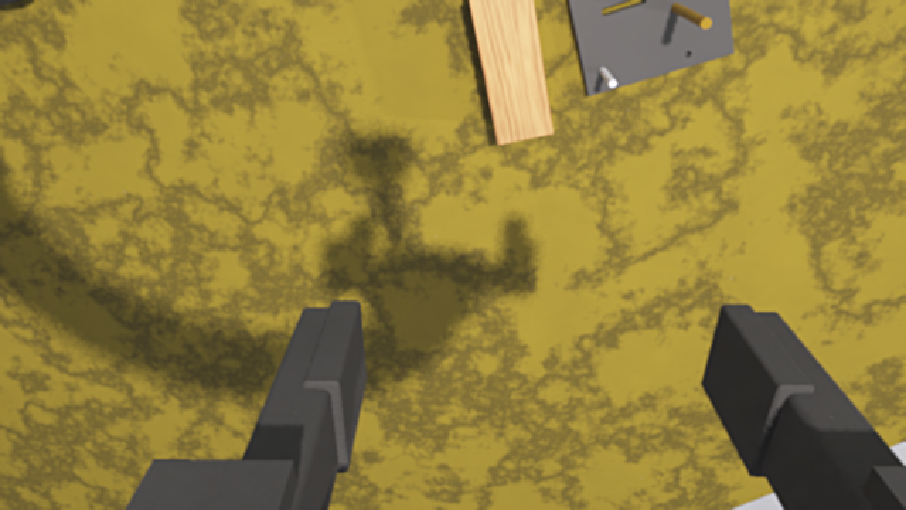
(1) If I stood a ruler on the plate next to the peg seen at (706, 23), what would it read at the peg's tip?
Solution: 60 mm.
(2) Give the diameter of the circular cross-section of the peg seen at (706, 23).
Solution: 6 mm.
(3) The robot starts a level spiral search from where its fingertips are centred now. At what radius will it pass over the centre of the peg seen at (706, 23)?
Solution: 121 mm.
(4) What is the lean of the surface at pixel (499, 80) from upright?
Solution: 90 degrees.
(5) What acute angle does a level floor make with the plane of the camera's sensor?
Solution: 30 degrees.
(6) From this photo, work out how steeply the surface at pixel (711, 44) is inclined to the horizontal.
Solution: 0 degrees.
